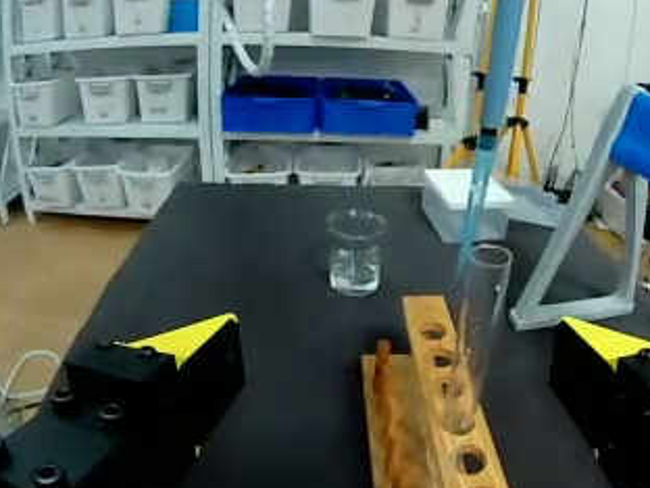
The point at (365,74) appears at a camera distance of 7.4 feet.
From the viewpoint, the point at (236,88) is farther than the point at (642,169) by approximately 5.8 feet.
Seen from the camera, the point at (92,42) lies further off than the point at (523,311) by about 4.0 feet.
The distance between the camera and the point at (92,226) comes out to 7.0 feet.
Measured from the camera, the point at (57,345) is 4.6 feet away.
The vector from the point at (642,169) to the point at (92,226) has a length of 7.9 feet.
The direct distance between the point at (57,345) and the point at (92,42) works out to 4.2 feet.
